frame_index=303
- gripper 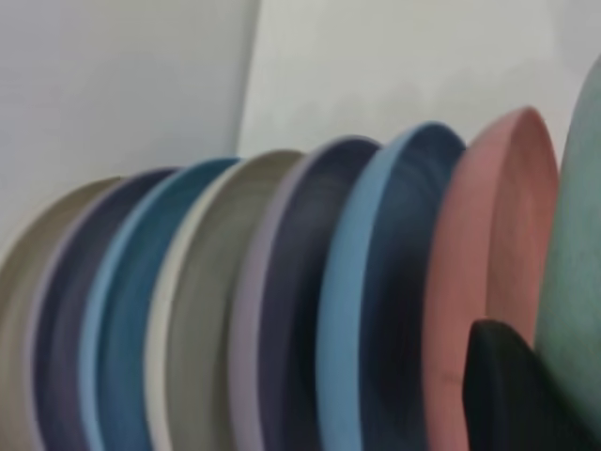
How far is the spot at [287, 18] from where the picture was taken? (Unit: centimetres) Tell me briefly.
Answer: Roughly 49 centimetres.
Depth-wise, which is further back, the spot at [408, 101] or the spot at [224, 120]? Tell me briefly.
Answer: The spot at [224, 120].
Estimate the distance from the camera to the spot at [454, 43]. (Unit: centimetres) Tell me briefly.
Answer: Roughly 41 centimetres from the viewpoint.
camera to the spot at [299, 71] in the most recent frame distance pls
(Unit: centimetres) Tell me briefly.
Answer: Around 47 centimetres.
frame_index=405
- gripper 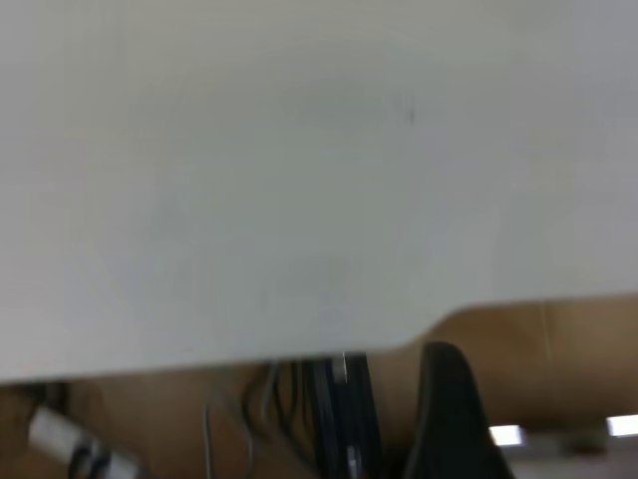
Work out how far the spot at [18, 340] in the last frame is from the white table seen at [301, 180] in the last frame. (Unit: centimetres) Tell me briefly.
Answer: It comes to 22 centimetres.
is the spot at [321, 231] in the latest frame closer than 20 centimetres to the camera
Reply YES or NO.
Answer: NO.
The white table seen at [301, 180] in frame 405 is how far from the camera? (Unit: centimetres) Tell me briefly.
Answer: Estimated at 44 centimetres.
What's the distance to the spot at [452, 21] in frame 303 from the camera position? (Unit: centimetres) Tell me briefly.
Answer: Maybe 41 centimetres.
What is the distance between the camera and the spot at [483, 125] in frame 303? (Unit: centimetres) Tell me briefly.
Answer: Close to 39 centimetres.
